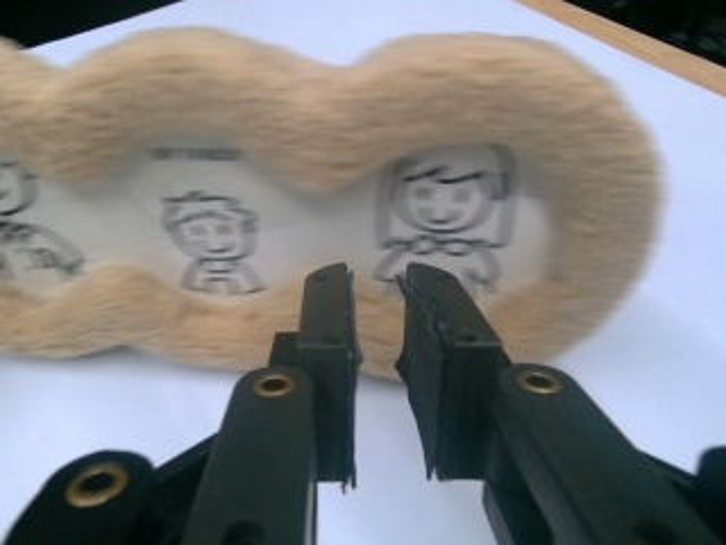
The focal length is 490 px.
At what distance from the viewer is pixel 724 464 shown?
6.5 centimetres

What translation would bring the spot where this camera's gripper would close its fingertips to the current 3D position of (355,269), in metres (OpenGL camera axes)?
(-0.005, 0.008, -0.063)

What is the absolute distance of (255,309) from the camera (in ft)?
0.612

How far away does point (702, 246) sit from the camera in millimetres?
260

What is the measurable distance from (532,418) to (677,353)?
0.192 meters

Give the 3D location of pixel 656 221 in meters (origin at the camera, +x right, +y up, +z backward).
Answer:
(0.084, 0.015, -0.146)

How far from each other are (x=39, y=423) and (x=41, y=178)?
0.344 ft

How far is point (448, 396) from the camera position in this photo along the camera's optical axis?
0.083 metres

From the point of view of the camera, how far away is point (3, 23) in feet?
1.375

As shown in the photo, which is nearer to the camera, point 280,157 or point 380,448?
point 280,157

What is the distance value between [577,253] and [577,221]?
0.039 ft

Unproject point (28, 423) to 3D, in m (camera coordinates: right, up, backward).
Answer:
(-0.138, -0.062, -0.194)

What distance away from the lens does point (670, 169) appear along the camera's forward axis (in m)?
0.297

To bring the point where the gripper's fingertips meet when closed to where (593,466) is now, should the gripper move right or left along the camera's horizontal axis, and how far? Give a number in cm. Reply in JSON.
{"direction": "right", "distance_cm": 2.5}

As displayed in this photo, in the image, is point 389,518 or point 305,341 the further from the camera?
point 389,518

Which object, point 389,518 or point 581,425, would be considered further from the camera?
point 389,518

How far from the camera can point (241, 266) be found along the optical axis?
17.8 centimetres

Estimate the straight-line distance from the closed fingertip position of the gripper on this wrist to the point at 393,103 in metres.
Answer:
0.053

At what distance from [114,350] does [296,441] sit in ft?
0.609

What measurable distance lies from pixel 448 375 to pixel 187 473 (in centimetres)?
4.2

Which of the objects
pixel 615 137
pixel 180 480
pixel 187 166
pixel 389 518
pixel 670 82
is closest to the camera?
pixel 180 480

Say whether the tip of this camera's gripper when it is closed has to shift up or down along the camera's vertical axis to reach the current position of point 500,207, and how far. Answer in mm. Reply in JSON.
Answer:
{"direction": "up", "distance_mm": 27}

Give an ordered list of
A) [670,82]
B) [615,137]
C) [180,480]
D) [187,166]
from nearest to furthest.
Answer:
[180,480] → [615,137] → [187,166] → [670,82]

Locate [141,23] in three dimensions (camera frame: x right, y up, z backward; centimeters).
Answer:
(-18.6, 20.8, -40.1)

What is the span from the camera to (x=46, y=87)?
0.136 m

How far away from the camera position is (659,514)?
5.3 centimetres

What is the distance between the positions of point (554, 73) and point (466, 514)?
0.484ft
